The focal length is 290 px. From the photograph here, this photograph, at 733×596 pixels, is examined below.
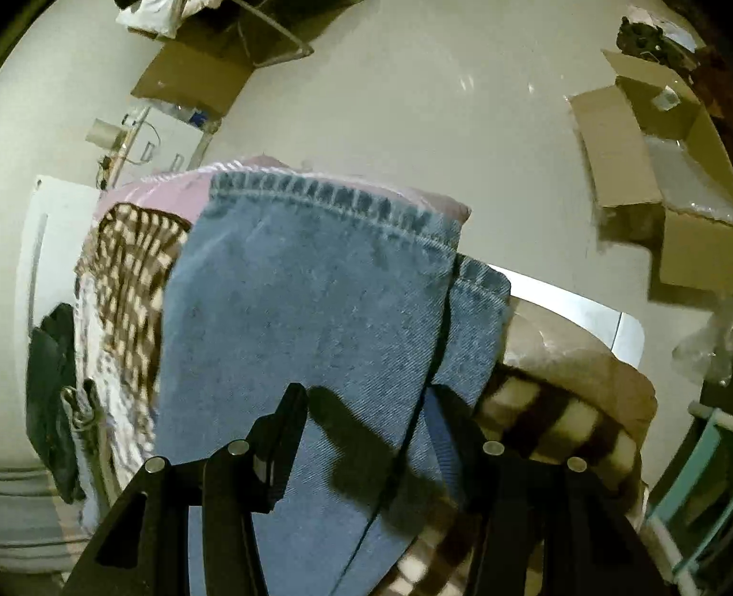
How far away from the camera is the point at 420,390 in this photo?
96 mm

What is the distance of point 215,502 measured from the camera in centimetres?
4.6

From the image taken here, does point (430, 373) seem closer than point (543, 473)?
No

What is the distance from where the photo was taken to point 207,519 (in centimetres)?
4.1

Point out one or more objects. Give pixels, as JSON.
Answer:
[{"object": "stitched hem", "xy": [337, 201]}, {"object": "open cardboard box", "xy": [653, 173]}, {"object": "brown-and-cream patterned blanket", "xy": [127, 259]}, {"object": "pale floor", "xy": [414, 111]}]

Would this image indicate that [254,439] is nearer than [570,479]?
No

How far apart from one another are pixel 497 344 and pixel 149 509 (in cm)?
11.4

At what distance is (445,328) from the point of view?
0.320 feet

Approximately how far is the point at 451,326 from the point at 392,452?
5.0 centimetres

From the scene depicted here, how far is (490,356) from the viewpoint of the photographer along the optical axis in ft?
0.305

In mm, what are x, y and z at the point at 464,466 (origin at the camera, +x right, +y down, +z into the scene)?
(25, 43, 63)

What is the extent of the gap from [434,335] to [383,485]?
6.0 cm

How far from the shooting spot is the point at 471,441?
0.071m

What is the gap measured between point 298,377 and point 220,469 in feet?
0.177

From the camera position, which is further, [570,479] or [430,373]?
[430,373]

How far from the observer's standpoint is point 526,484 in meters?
0.052

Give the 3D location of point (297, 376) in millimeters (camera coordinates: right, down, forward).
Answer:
(-27, 30, 109)

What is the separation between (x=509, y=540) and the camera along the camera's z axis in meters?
0.037
